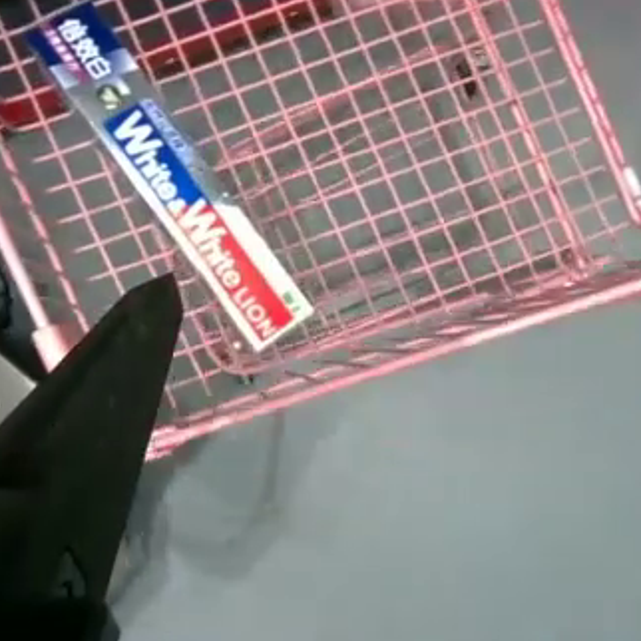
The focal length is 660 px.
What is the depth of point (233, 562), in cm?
105.6
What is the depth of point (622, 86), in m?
1.112
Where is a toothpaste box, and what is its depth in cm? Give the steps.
Location: (108, 90)
Edges: (53, 16), (286, 332)
Span in the image = sqrt((286 - 53)**2 + (332 - 16)**2) = 393 px
True span ~ 23.9 cm
Depth = focal length * true span / span in the image = 660 * 23.9 / 393 = 40.1 cm
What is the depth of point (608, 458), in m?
1.101
